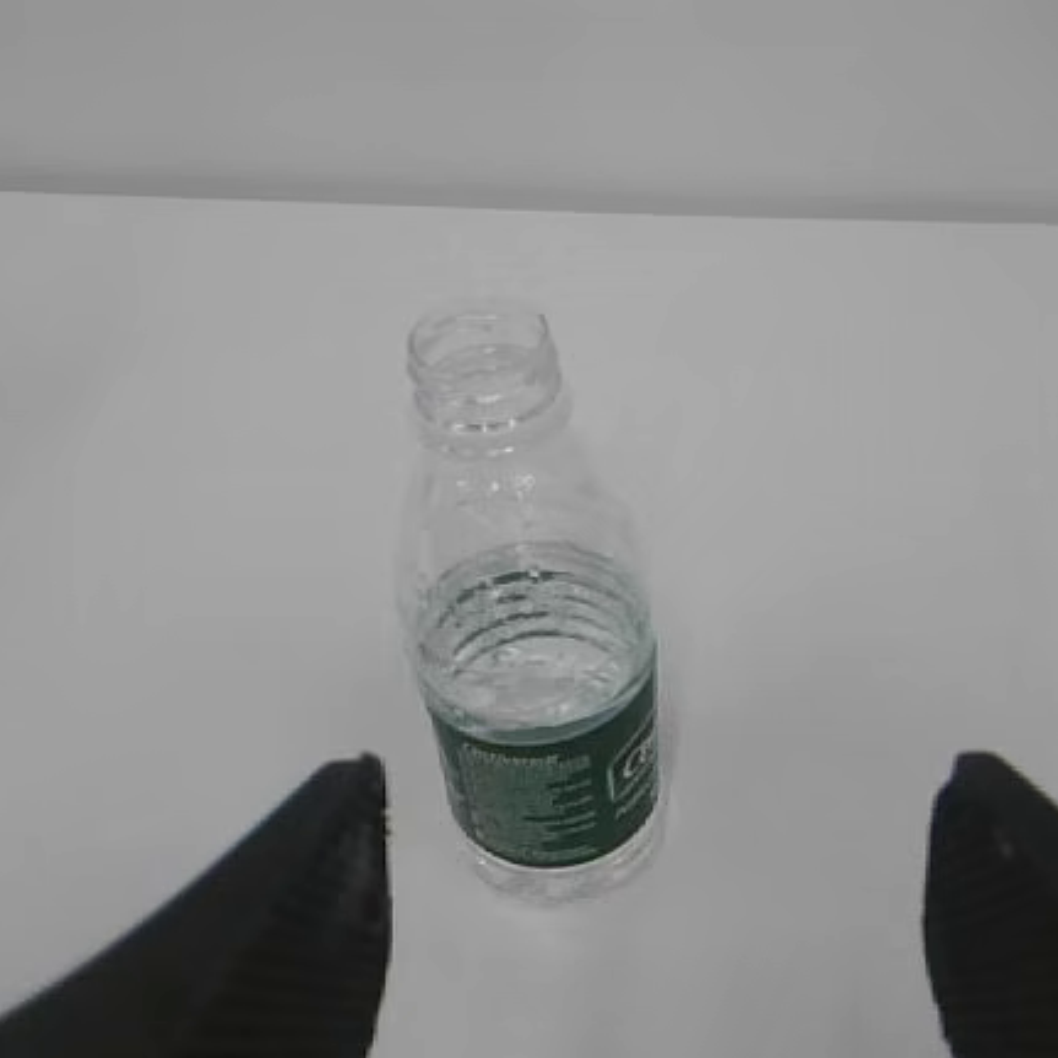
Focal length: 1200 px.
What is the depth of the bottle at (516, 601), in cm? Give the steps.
True size ≈ 5.4 cm
Endpoints: (404, 625), (637, 576)
Apparent size = √((637 − 404)² + (625 − 576)²) = 238 px
Distance = focal length × true size ÷ apparent size = 1200 × 5.4 ÷ 238 = 27.2 cm
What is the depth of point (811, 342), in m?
0.513
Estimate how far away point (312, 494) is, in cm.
45.4
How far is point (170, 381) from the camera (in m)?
0.504
